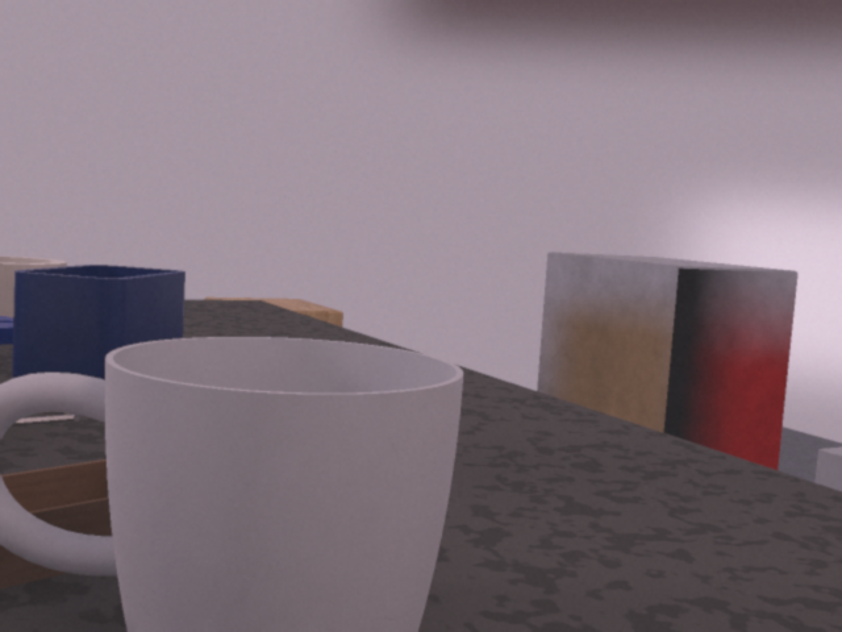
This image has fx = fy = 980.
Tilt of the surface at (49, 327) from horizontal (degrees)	90 deg
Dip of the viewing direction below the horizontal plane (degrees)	6 deg
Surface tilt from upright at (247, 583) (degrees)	8 deg
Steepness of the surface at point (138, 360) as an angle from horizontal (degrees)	89 deg
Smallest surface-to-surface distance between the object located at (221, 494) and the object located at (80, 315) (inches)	12 inches
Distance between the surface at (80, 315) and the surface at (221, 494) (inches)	15 inches
